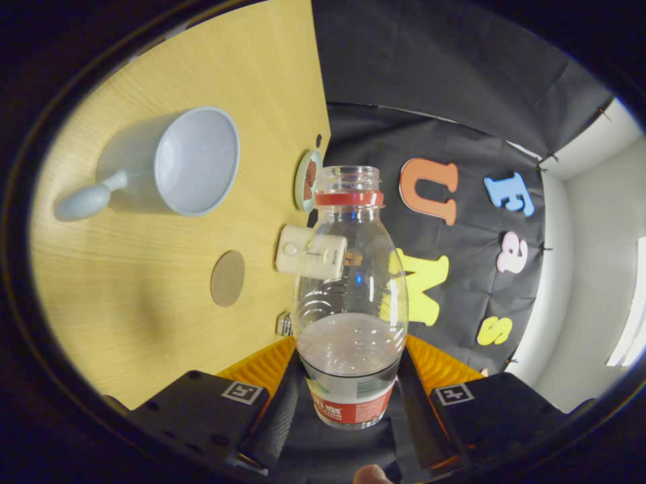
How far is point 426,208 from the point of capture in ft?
2.833

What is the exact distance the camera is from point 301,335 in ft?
0.331

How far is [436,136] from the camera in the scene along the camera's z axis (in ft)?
2.906

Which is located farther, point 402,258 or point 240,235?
point 402,258

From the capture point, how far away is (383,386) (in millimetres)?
94

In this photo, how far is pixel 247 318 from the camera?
1.412 ft

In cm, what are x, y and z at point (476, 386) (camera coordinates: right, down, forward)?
(6.1, 6.9, 5.4)

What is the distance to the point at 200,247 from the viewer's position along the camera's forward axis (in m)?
0.284

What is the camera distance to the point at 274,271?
0.553 meters

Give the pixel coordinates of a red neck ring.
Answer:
(349, 199)

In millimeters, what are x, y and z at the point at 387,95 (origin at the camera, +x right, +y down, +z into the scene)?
(279, -823, 801)

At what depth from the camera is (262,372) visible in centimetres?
9.0

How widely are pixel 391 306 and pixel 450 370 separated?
5.1cm

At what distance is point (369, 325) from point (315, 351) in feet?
0.106

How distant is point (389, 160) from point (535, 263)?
1105mm

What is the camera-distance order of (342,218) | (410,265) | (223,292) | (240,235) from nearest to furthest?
1. (342,218)
2. (223,292)
3. (240,235)
4. (410,265)

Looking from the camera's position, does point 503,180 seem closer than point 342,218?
No

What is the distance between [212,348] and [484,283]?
1104 millimetres

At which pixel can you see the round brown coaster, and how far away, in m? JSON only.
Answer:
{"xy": [227, 279], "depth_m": 0.352}

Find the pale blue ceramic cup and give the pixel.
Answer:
[184,162]

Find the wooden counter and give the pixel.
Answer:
[136, 316]
